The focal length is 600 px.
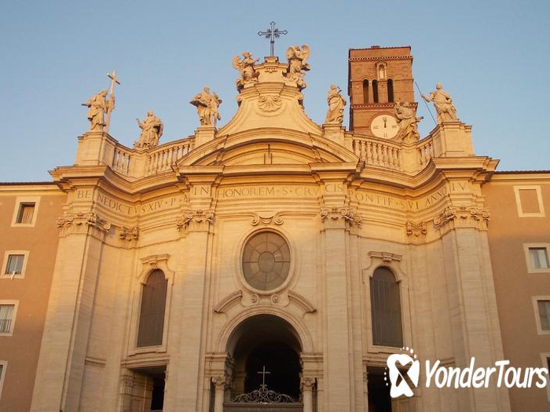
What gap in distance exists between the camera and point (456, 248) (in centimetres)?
2002

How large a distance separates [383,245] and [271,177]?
15.3ft

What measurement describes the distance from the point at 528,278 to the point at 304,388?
27.3 feet

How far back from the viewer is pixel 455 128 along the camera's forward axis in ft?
71.7

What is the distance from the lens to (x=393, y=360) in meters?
19.7

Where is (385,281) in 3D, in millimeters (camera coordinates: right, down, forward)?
(3902, 2666, 21167)

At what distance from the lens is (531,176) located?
21.4 meters

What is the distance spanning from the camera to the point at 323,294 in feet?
65.4

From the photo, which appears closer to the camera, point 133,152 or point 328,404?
point 328,404

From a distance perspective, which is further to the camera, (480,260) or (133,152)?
(133,152)

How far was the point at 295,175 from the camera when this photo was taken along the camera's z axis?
21.3m

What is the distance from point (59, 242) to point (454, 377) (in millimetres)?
14386

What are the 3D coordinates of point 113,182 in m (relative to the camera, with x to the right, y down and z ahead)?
(-5.99, -0.88, 22.15)

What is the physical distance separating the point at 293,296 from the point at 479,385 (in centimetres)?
635

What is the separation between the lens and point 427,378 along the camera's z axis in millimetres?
19533

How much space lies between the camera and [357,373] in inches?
742

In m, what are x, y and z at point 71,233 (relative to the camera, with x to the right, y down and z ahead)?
(-7.24, 0.98, 21.17)

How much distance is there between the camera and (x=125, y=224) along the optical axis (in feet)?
74.3

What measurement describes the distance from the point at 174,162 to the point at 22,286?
7033mm

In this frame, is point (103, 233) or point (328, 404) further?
point (103, 233)

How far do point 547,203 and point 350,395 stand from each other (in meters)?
9.78
